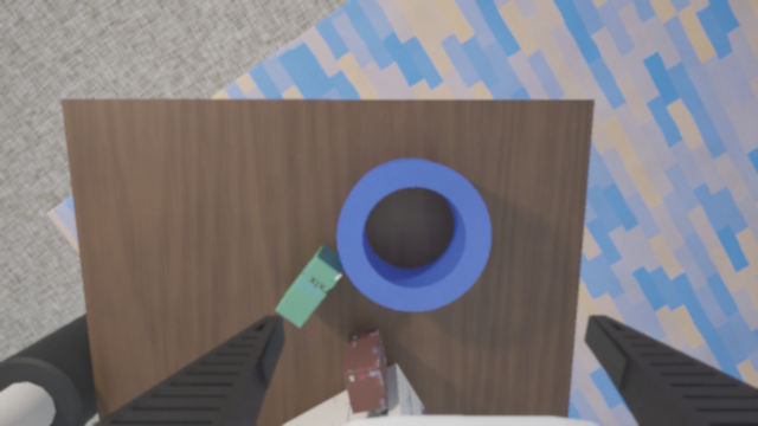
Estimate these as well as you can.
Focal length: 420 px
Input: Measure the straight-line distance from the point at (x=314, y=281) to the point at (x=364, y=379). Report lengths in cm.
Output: 8.0 cm
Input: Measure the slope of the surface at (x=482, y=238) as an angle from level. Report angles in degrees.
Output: 0 degrees
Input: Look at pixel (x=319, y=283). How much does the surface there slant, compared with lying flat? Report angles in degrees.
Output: 0 degrees
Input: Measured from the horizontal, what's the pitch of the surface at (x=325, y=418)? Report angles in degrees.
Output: 90 degrees
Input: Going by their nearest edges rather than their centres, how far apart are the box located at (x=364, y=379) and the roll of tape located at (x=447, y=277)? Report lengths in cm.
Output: 3.8 cm
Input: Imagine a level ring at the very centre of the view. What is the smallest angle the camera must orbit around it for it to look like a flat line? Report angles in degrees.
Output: 81 degrees
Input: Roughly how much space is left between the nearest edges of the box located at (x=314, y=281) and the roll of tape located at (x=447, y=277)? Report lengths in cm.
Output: 0.5 cm
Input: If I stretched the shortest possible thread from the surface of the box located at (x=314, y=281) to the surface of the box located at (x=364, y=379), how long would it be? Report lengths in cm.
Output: 4.2 cm
